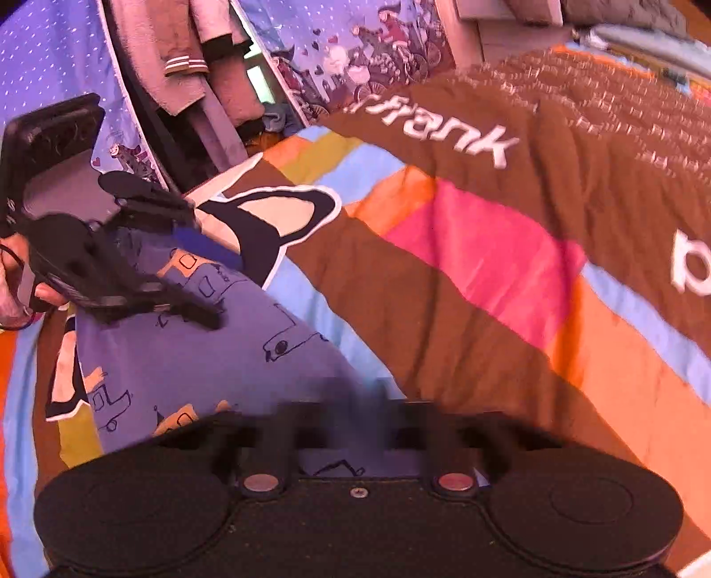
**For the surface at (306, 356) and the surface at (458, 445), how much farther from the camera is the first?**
3.9 inches

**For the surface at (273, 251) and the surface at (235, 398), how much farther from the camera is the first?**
4.0 inches

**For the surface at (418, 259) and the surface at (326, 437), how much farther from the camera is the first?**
5.2 inches

